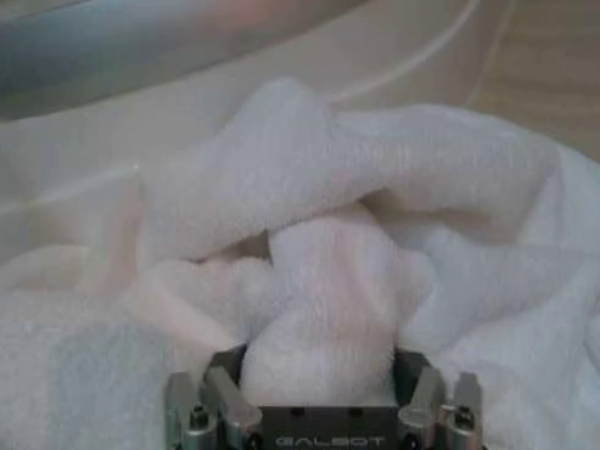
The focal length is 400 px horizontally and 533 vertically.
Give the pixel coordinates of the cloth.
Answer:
(317, 299)

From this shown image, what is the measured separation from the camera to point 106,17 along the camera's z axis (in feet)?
0.574

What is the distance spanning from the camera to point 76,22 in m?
0.175

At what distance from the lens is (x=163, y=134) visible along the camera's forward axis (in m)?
0.198

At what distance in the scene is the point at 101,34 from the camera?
17.6 cm
